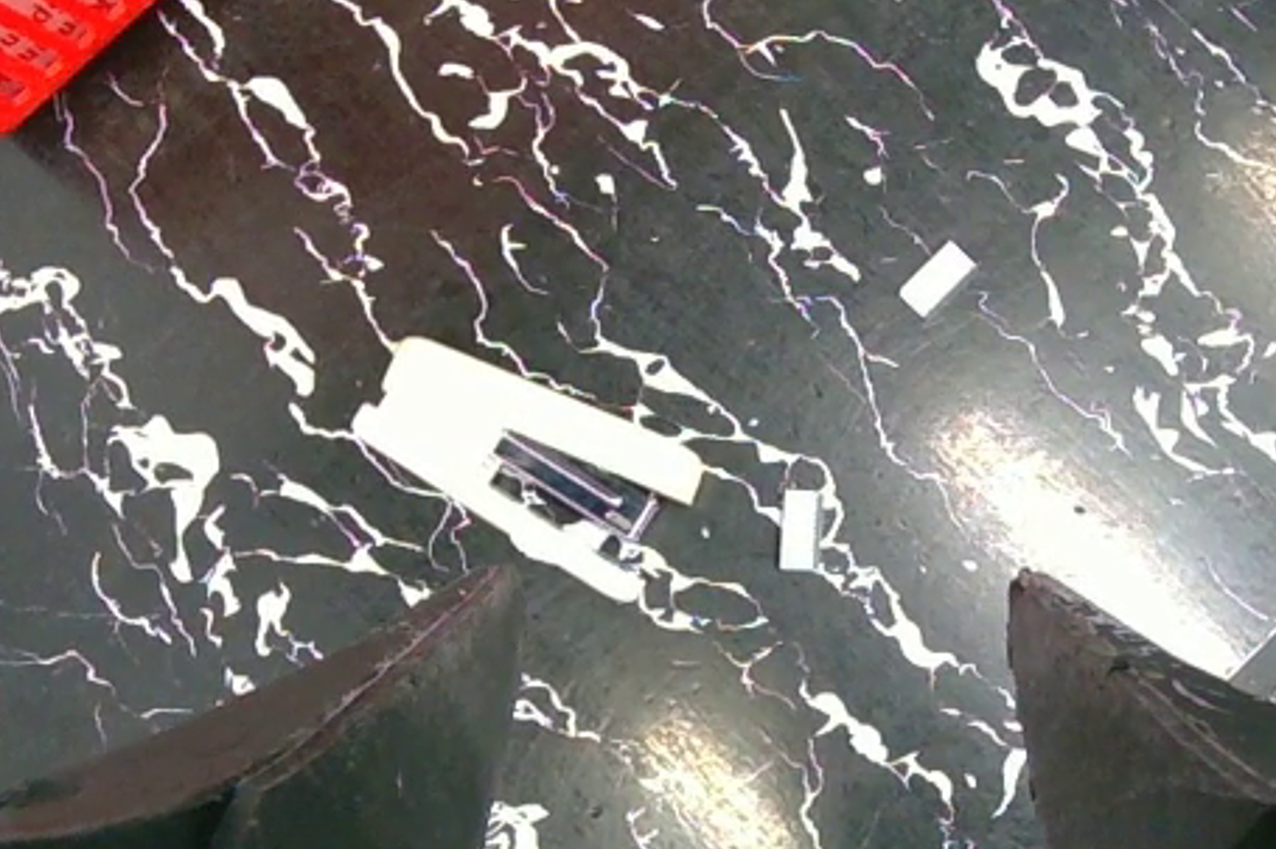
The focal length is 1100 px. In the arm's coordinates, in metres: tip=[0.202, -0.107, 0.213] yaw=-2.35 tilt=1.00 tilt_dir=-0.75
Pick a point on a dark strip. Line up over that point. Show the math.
Dark strip: pixel (523, 472)
Where the gripper would land: (795, 595)
Offset right in the picture ≈ -0.086 m
Offset up in the picture ≈ 0.037 m
Picture right, in the arm's axes = (cos(yaw), sin(yaw)) = (cos(-2.35), sin(-2.35)) = (-0.703, -0.711)
Picture up, in the arm's axes = (-sin(yaw), cos(yaw)) = (0.711, -0.703)
Move = offset right × picture right + offset up × picture up = -0.086 × (-0.703, -0.711) + 0.037 × (0.711, -0.703) = (0.087, 0.035) m
New position = tip + move = (0.202, -0.107) + (0.087, 0.035) = (0.289, -0.072) m
Distance to move = √(0.087² + 0.035²) = 0.094 m
Lined up before the move (within 0.02 m)? 0.094 ≥ 0.02, so no
